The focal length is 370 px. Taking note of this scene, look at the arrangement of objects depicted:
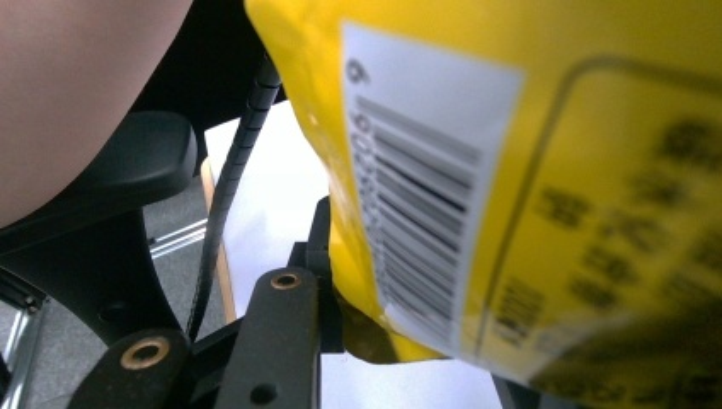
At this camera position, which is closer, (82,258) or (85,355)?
(82,258)

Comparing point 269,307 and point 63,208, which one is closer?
point 269,307

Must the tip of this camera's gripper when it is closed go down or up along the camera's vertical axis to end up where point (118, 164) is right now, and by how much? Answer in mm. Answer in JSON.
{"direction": "up", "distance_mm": 30}

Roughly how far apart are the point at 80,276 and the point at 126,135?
113 millimetres

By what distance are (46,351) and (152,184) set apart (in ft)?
4.017

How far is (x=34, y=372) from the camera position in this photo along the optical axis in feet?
3.328

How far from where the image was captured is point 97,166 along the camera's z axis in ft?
0.699

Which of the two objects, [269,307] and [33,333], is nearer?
[269,307]

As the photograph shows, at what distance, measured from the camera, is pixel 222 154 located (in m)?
0.331

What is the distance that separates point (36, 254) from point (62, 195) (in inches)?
2.66

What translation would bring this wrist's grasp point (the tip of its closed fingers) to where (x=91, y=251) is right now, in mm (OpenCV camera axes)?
(-195, 26, 142)

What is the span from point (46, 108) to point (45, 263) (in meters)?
0.161

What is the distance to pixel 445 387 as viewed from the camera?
170mm

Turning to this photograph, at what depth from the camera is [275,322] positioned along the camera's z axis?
6.9 centimetres

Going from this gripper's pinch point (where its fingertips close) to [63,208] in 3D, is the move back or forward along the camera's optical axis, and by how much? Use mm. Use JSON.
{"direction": "forward", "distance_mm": 90}

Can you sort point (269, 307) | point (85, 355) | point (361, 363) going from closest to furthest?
point (269, 307)
point (361, 363)
point (85, 355)

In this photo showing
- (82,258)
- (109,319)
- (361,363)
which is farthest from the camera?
(109,319)

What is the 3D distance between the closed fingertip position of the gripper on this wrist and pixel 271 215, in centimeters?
17.2

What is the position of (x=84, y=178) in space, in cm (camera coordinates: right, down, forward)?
(-15.5, -1.5, 20.7)

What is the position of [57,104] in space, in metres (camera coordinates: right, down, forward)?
(-0.113, -0.037, 0.137)

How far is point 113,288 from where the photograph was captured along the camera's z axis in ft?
0.935

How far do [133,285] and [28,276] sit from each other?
2.56 inches

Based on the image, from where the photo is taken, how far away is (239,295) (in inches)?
8.95

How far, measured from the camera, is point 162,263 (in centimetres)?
121.1

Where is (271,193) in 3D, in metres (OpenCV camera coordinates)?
(-0.068, -0.008, 0.283)

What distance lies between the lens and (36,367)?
102.5 cm

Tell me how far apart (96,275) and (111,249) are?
0.084 feet
